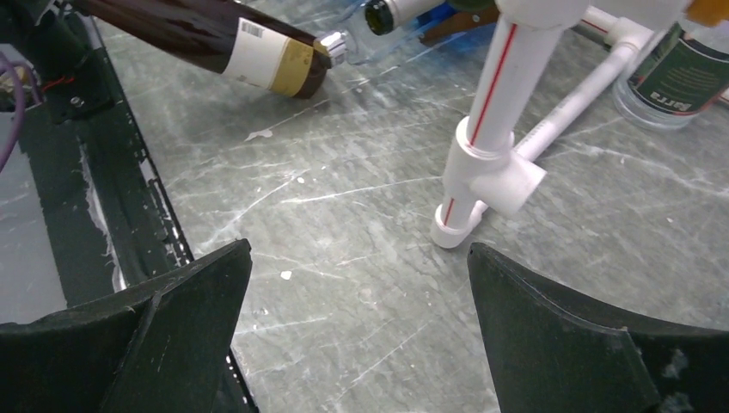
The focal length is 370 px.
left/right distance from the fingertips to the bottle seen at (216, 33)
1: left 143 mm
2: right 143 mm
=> 1
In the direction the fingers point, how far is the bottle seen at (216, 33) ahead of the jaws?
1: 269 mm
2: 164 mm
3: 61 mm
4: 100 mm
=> 1
